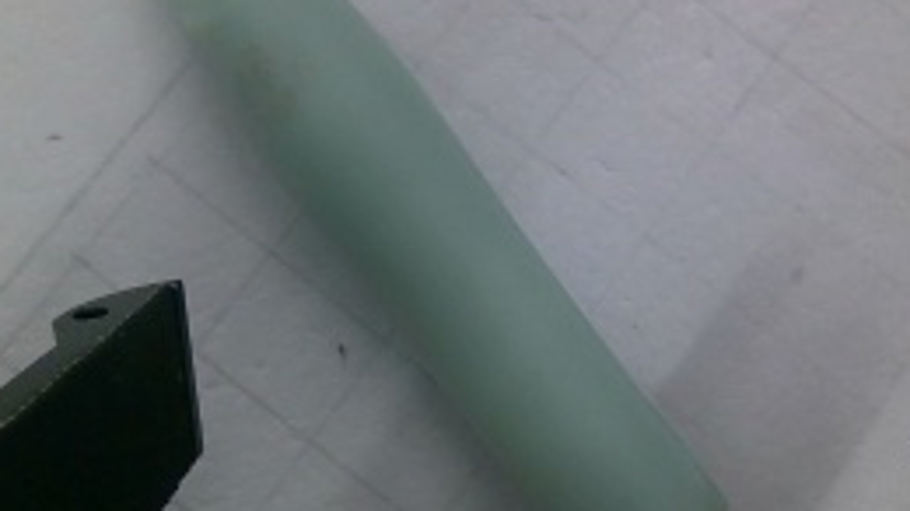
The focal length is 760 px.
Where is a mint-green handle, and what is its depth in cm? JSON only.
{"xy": [362, 152], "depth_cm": 10.5}
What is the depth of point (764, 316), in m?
0.125
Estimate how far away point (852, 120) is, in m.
0.129
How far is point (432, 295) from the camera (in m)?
0.104
